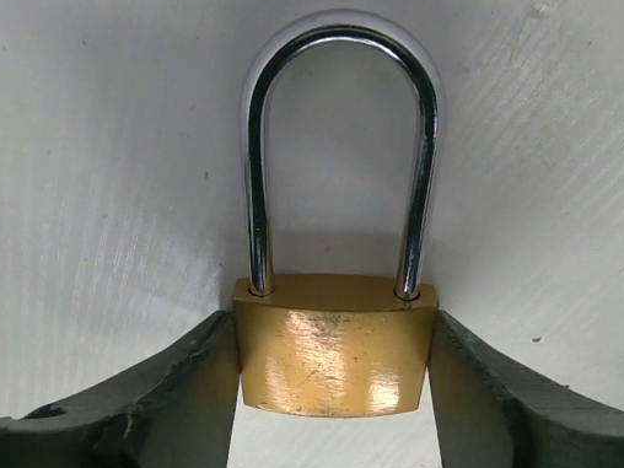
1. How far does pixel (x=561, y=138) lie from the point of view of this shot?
Roughly 113 mm.
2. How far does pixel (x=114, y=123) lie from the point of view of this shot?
Roughly 115 mm.
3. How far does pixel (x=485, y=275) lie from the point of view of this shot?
Roughly 137 mm.
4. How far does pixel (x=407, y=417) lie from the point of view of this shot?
Roughly 175 mm.
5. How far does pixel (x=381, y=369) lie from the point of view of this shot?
Roughly 132 mm.
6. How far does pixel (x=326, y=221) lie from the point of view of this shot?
Roughly 128 mm.
